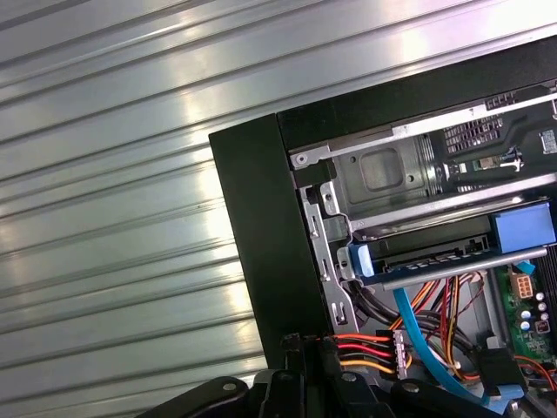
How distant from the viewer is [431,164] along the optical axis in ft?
1.06

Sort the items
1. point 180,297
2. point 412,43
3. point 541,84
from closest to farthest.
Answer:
1. point 541,84
2. point 412,43
3. point 180,297

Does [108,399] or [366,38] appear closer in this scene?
[366,38]

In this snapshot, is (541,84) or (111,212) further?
(111,212)

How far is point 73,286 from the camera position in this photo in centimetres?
37.4

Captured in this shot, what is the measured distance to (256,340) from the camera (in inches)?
14.03

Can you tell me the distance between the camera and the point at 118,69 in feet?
1.16

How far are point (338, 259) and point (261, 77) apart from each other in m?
0.23

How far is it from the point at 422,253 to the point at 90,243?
1.102ft

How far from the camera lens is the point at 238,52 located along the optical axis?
0.34 meters

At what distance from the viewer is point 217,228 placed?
35.5 centimetres

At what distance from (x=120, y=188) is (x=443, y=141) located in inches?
12.69

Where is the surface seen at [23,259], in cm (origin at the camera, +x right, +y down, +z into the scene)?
(-28.3, 5.1, 37.8)

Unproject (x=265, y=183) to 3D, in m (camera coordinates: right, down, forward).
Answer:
(-0.007, -0.015, 0.170)

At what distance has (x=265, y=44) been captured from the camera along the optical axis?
0.34 meters

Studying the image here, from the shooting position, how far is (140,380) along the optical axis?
0.37m

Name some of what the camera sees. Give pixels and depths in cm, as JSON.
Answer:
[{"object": "disk", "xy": [435, 245], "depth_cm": 18.4}]

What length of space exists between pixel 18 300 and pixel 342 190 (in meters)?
0.38
